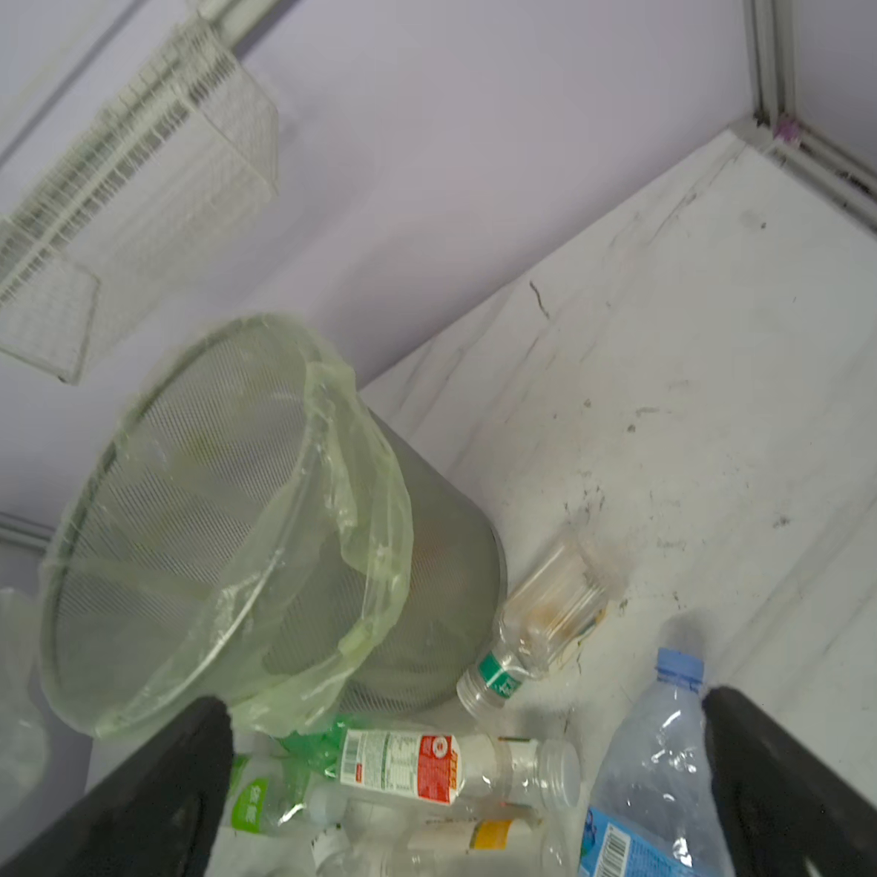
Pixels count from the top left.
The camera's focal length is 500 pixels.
Query: If the blue-capped bottle at [655, 842] were reflected across the gripper in the camera view, which side of the gripper would it end up on, left or right?
Result: Left
Query: If the blue-capped bottle at [655, 842] were pushed directly toward the centre of the photo, which way would it move in the image, right or left?
Result: Left
